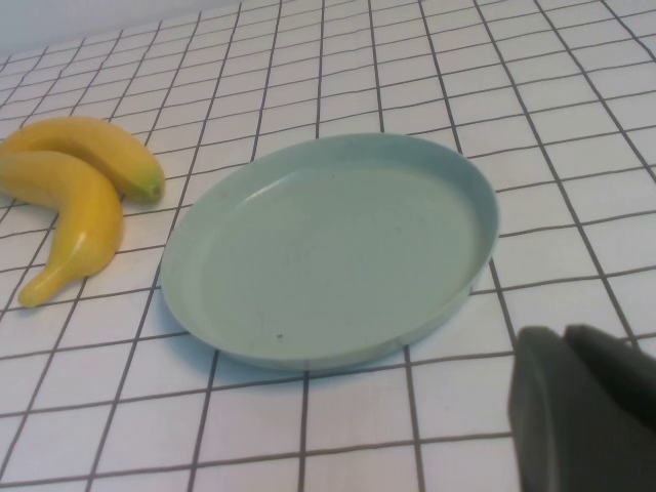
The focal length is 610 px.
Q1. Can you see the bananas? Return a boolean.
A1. True

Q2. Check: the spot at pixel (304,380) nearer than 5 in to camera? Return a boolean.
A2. False

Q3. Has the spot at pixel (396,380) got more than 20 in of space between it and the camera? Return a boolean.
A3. False

